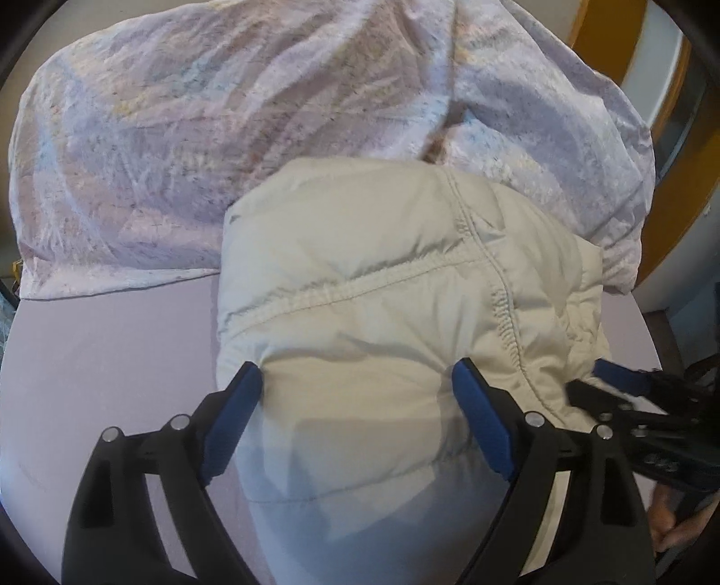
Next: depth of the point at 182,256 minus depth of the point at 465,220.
90 millimeters

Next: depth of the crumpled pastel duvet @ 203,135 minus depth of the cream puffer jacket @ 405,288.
39 millimeters

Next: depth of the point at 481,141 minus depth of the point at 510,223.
93 millimeters

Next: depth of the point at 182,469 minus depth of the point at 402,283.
-78 millimeters

